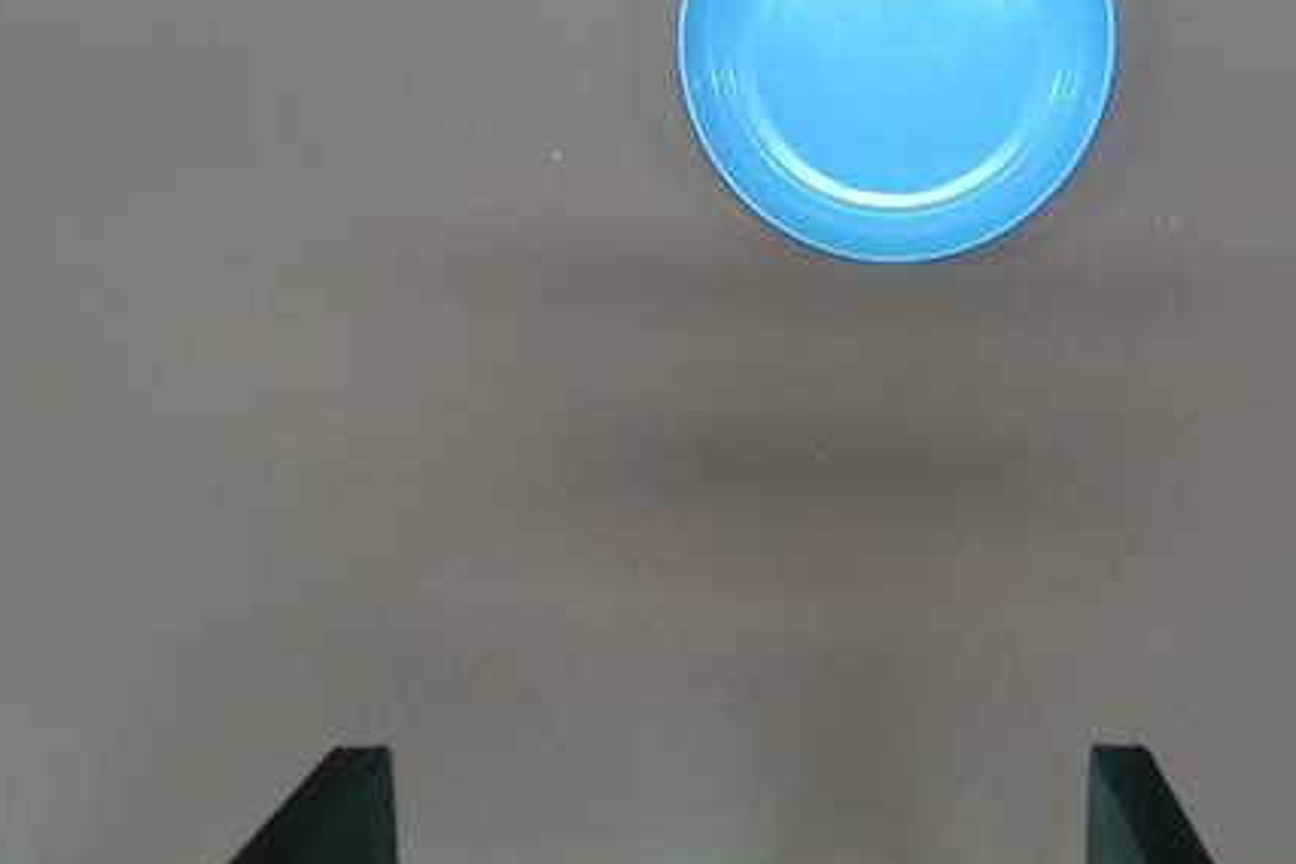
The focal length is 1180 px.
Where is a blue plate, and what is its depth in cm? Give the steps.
Location: (902, 1)
Edges: (679, 39), (1111, 39)
Size in pixels = 1111 - 679 = 432 px
Physical size ~ 19.6 cm
Distance = focal length * physical size / size in pixels = 1180 * 19.6 / 432 = 53.5 cm
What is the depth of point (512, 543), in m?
0.63
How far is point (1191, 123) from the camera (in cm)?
56.0
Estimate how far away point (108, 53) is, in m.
0.57
